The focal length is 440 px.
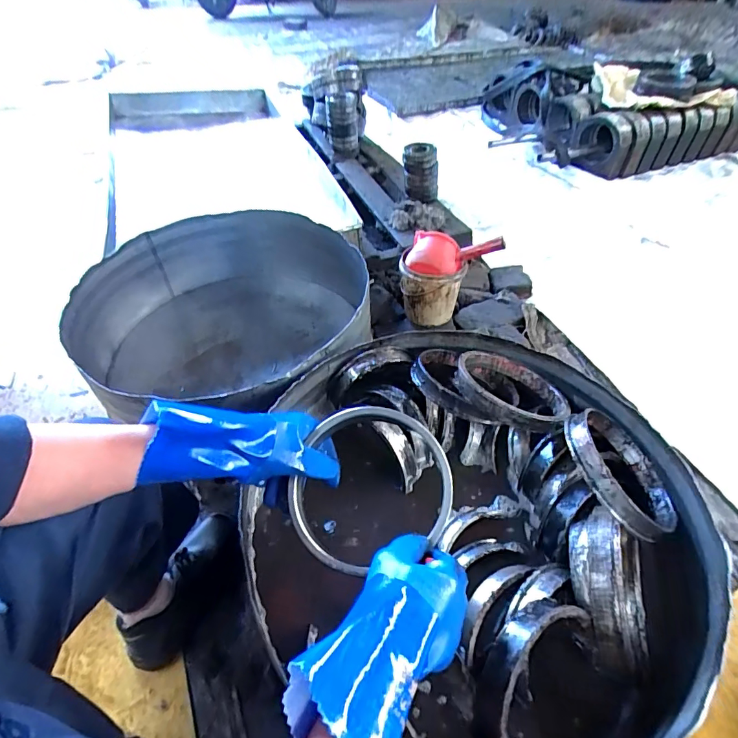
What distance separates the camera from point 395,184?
1.60 metres

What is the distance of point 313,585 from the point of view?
2.230 ft

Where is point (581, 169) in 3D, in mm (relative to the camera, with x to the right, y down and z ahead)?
(882, -829, 1845)

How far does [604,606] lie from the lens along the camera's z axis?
481mm

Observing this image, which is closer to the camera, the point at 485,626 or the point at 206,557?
the point at 485,626

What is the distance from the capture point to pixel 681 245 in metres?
1.63

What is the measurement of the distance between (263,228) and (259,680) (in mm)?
911

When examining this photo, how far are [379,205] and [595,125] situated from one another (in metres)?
0.98

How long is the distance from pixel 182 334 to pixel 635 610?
1.03 m

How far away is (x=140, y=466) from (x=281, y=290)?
77.1cm

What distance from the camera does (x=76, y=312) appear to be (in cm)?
82.6

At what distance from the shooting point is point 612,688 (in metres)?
0.50

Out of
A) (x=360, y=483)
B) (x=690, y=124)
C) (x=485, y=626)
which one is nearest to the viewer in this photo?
(x=485, y=626)

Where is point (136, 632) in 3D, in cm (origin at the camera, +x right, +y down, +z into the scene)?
(-37.3, 42.4, 71.5)

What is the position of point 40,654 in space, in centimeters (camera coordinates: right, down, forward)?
(-29.6, 25.8, 40.1)

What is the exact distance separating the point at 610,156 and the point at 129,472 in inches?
83.78

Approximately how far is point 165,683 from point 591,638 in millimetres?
679

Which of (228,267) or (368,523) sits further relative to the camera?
(228,267)

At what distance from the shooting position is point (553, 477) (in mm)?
621

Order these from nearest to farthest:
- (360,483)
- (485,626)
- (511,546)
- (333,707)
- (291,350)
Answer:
(333,707), (485,626), (511,546), (360,483), (291,350)

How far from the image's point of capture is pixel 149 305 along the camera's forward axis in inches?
42.47

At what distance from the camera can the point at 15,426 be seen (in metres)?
0.39

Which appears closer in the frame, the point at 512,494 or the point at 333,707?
the point at 333,707
